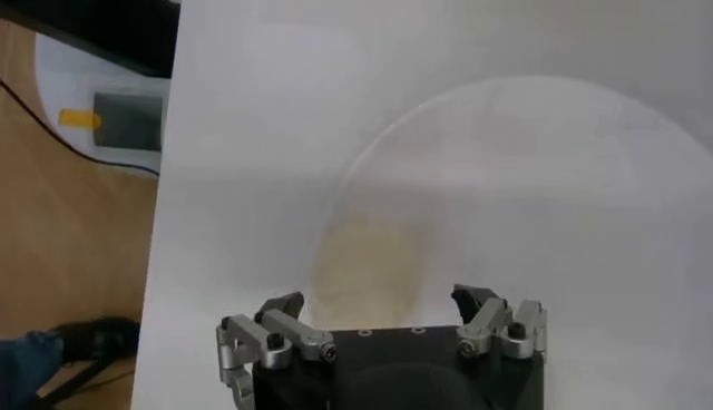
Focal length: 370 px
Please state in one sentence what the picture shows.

The picture shows a robotic gripper above a white surface, with a blurred, pale yellowish patch within a large, faint circular outline.

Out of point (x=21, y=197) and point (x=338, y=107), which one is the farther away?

Probably point (x=21, y=197).

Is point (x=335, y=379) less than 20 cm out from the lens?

yes

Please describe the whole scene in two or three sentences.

A black and silver two-fingered gripper extends over a white surface bearing a large, faint, rounded shape and a hazy cream-yellow patch. To the left, beyond the edge of the surface, there is a light brown floor with a dark cable and a pale rounded object carrying a dark panel and an orange-yellow strip. Part of a person's leg in blue clothing and a dark shoe are visible in the lower left corner.

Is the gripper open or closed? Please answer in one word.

Open

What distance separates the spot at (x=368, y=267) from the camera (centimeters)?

I'd estimate 28.1 cm.

